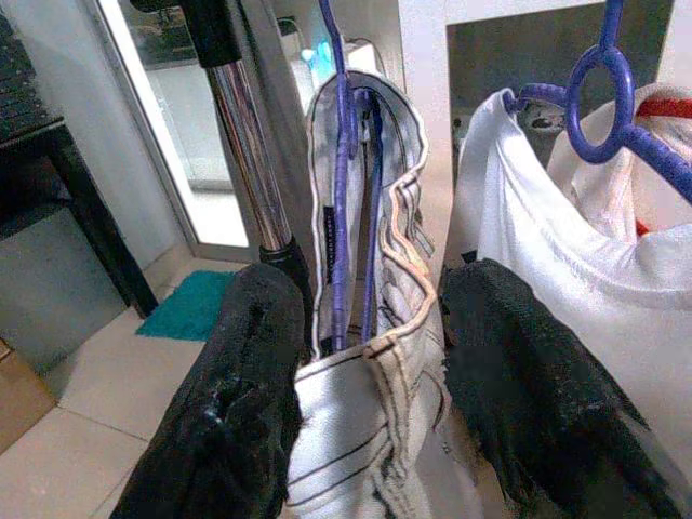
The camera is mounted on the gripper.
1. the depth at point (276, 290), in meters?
Looks like 0.084 m.
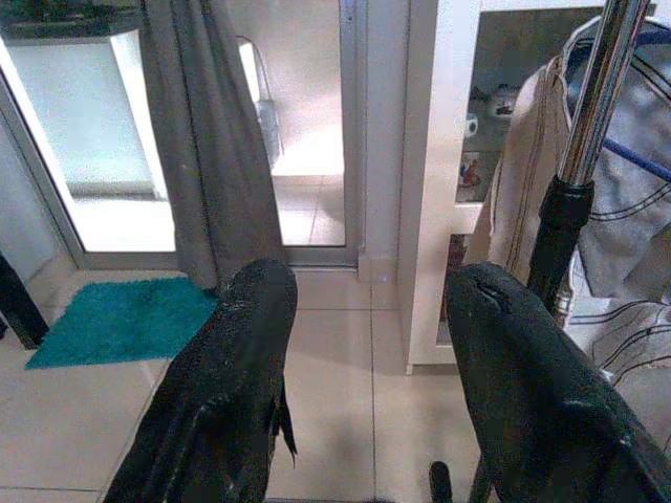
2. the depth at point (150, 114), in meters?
Looks like 0.924 m.
